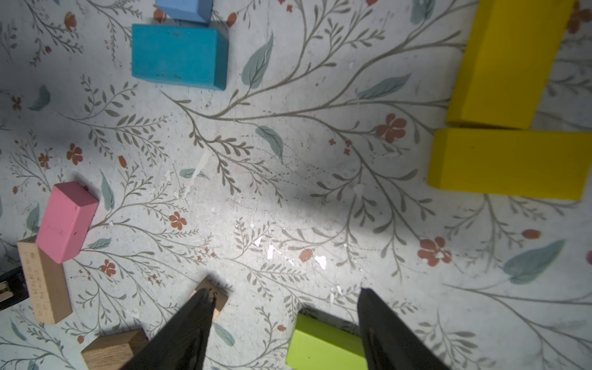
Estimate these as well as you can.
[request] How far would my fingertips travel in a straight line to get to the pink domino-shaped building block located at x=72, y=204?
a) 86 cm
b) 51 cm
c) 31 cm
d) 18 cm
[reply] d
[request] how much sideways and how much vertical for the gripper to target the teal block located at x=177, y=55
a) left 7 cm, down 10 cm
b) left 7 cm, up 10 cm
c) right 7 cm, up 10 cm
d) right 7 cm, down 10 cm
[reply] b
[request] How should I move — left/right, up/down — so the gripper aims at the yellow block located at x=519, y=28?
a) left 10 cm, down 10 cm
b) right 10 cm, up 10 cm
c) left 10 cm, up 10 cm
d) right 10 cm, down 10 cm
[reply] b
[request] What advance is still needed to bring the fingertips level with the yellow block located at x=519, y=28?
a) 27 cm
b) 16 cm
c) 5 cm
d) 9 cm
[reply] c
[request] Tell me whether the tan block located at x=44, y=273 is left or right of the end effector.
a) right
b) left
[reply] b
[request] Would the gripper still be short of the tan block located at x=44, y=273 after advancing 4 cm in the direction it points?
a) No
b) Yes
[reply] b
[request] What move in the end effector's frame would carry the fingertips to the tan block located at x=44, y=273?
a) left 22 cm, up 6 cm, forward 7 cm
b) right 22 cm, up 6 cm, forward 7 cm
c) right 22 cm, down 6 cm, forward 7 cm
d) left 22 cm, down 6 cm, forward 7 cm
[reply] d
